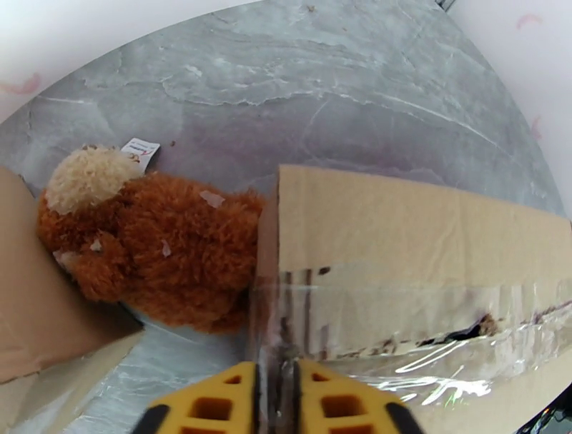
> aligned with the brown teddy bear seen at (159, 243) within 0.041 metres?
no
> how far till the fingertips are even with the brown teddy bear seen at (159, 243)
Around 0.078 metres to go.
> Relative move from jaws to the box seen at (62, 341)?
The box seen at (62, 341) is 0.105 metres to the left, 0.013 metres down and 0.009 metres forward.
